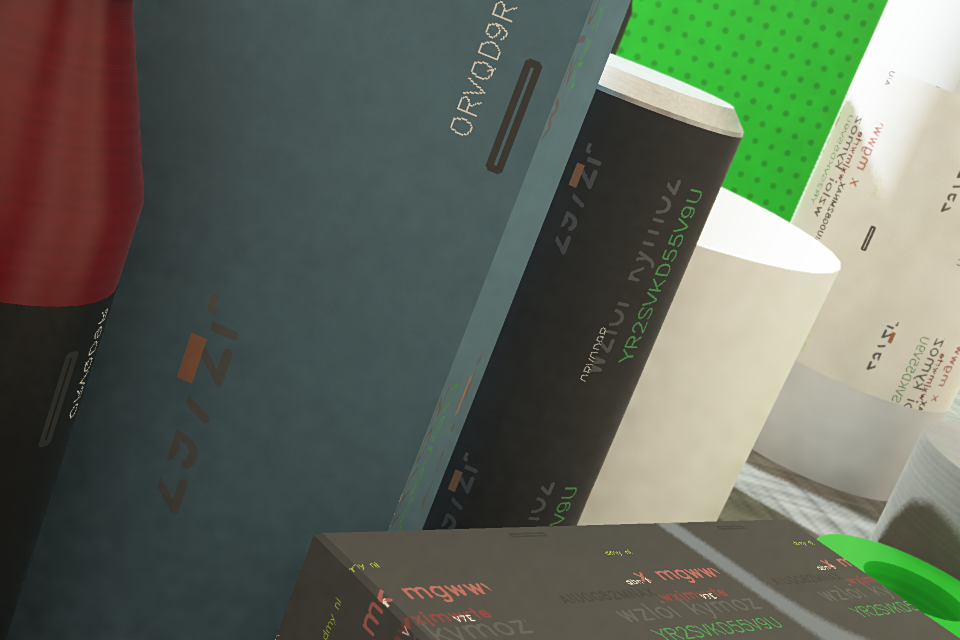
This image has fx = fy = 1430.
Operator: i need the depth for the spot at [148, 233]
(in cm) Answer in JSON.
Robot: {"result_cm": 23.0}
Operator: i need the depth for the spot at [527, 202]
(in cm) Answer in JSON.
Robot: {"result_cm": 23.6}
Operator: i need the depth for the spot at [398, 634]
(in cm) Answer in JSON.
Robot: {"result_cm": 19.3}
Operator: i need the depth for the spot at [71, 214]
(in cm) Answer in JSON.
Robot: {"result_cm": 19.3}
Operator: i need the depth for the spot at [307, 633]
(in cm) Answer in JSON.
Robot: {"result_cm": 20.7}
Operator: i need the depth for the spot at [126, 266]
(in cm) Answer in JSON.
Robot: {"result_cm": 23.2}
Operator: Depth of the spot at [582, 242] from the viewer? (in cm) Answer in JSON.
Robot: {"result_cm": 29.2}
